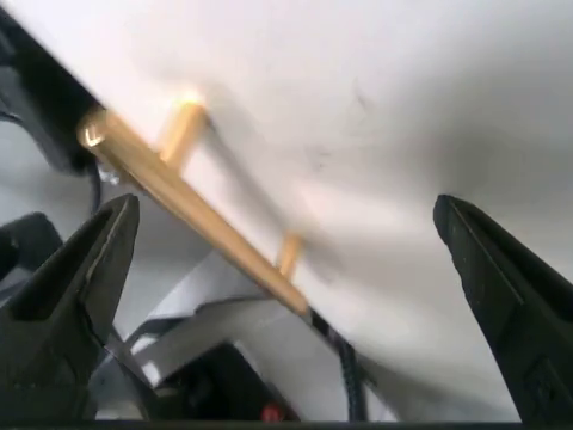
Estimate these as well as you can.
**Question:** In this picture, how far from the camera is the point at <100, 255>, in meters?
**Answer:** 0.093

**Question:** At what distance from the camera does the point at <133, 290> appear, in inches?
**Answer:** 37.1

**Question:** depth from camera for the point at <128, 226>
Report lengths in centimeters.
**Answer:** 11.2

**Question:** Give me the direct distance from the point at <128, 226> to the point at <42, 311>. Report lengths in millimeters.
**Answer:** 38

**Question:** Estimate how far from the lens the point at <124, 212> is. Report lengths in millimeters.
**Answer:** 111

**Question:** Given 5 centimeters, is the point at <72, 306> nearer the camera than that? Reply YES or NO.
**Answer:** NO

